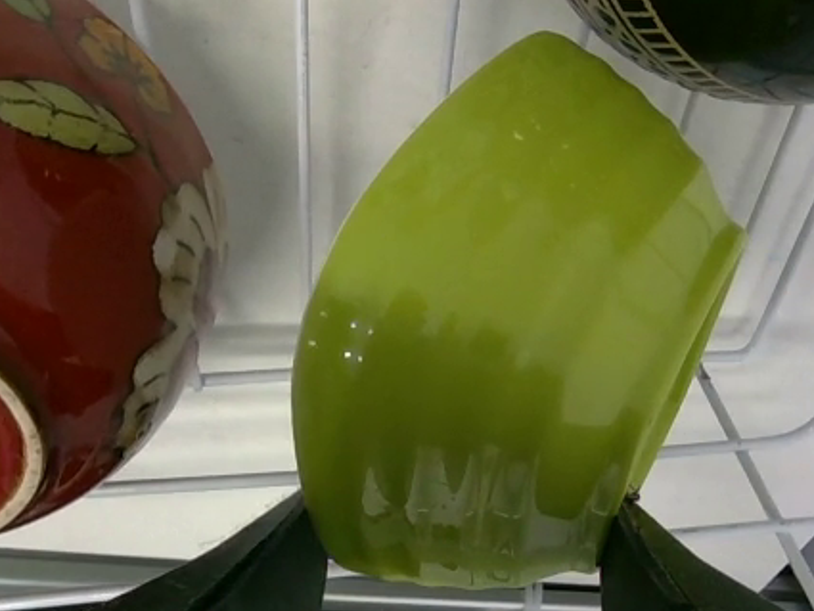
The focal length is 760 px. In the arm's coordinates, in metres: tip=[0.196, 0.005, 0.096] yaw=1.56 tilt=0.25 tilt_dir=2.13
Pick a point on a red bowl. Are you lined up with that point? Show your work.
Red bowl: pixel (45, 221)
Where the gripper would land: (461, 507)
Error right in the picture: about -0.059 m
Error up in the picture: about 0.061 m
Picture right, in the arm's axes = (cos(yaw), sin(yaw)) = (cos(1.56), sin(1.56)) = (0.011, 1.000)
Picture up, in the arm's axes = (-sin(yaw), cos(yaw)) = (-1.000, 0.011)
Move = error right * picture right + error up * picture up = -0.059 * (0.011, 1.000) + 0.061 * (-1.000, 0.011) = (-0.062, -0.058) m
Target = tip + move = (0.196, 0.005) + (-0.062, -0.058) = (0.134, -0.053) m
Distance to move = sqrt((-0.062)^2 + (-0.058)^2) = 0.085 m
Lined up (within 0.02 m)? 0.085 >= 0.02, so no
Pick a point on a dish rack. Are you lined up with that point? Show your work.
Dish rack: pixel (738, 447)
Where the gripper would land: (461, 507)
Error right in the picture: about 0.124 m
Error up in the picture: about -0.097 m, after correcting for the viewing angle (in raw pixels, the point is above the landing spot)
Picture right, in the arm's axes = (cos(yaw), sin(yaw)) = (cos(1.56), sin(1.56)) = (0.011, 1.000)
Picture up, in the arm's axes = (-sin(yaw), cos(yaw)) = (-1.000, 0.011)
Move = error right * picture right + error up * picture up = 0.124 * (0.011, 1.000) + (-0.097) * (-1.000, 0.011) = (0.098, 0.123) m
Target = tip + move = (0.196, 0.005) + (0.098, 0.123) = (0.294, 0.128) m
Distance to move = sqrt(0.098^2 + 0.123^2) = 0.157 m
Lined up (within 0.02 m)? 0.157 >= 0.02, so no
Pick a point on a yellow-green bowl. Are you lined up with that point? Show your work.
Yellow-green bowl: pixel (525, 278)
Where the gripper would land: (461, 507)
Error right in the picture: about 0.010 m
Error up in the picture: about 0.056 m
Picture right, in the arm's axes = (cos(yaw), sin(yaw)) = (cos(1.56), sin(1.56)) = (0.011, 1.000)
Picture up, in the arm's axes = (-sin(yaw), cos(yaw)) = (-1.000, 0.011)
Move = error right * picture right + error up * picture up = 0.010 * (0.011, 1.000) + 0.056 * (-1.000, 0.011) = (-0.056, 0.011) m
Target = tip + move = (0.196, 0.005) + (-0.056, 0.011) = (0.140, 0.016) m
Distance to move = sqrt((-0.056)^2 + 0.011^2) = 0.057 m
Lined up (within 0.02 m)? 0.057 >= 0.02, so no
